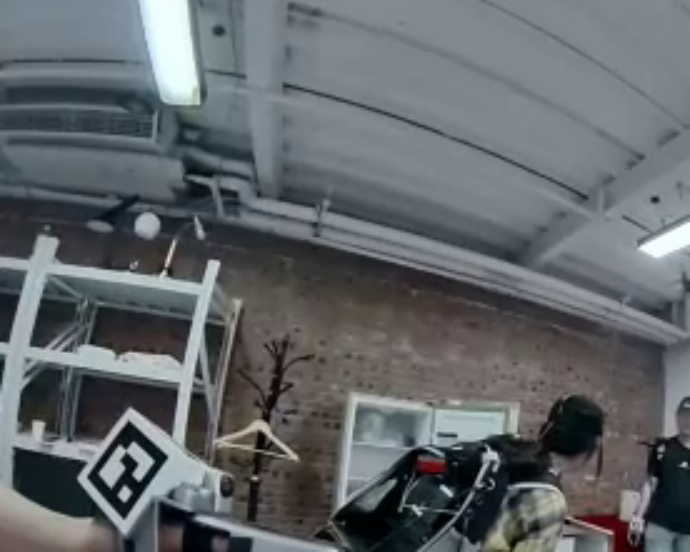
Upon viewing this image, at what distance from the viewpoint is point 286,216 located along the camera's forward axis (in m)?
2.63

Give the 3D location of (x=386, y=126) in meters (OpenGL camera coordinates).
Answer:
(0.187, 0.824, -2.165)

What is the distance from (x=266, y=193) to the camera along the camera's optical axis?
111.93 inches

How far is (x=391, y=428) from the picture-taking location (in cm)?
208.3

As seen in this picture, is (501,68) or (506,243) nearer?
(501,68)

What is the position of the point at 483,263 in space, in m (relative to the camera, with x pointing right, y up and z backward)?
(0.942, 0.119, -2.587)

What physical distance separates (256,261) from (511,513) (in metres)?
2.46

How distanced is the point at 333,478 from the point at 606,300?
8.221 ft

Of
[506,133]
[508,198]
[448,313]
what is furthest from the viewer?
[448,313]

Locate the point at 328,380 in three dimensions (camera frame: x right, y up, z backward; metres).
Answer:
(-0.131, -0.694, -2.596)

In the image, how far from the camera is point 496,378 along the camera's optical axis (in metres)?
2.70

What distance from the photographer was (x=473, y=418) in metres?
1.74

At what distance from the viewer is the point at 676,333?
8.446ft

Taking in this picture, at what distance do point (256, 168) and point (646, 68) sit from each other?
7.217 ft

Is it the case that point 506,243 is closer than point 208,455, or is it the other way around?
point 208,455

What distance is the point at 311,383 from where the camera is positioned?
8.468 ft

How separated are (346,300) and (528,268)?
1.45m

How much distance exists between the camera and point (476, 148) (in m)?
2.20

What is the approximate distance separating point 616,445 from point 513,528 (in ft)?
9.36

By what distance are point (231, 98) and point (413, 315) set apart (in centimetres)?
183.2

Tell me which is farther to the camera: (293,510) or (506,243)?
(506,243)

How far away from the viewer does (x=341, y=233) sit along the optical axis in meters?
2.67

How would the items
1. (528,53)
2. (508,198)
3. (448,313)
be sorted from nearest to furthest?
(528,53)
(508,198)
(448,313)
